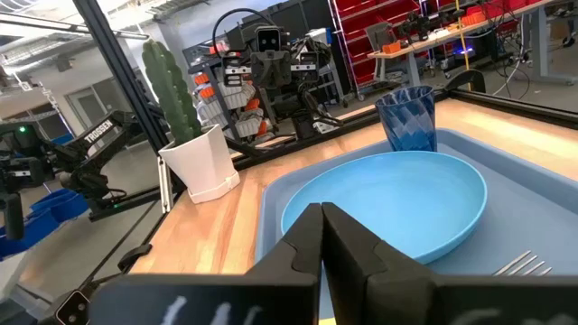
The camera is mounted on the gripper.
depth at the spot at pixel (x=482, y=148): 41 cm.
the spot at pixel (x=43, y=278) z-depth: 267 cm.
the plate at (x=396, y=199) z distance from camera: 39 cm.
the spot at pixel (x=489, y=181) depth (from camera): 37 cm.
z offset the spot at pixel (x=208, y=32) from the spot at pixel (x=506, y=29): 155 cm.
dist the spot at pixel (x=50, y=105) to the plate at (x=396, y=199): 519 cm.
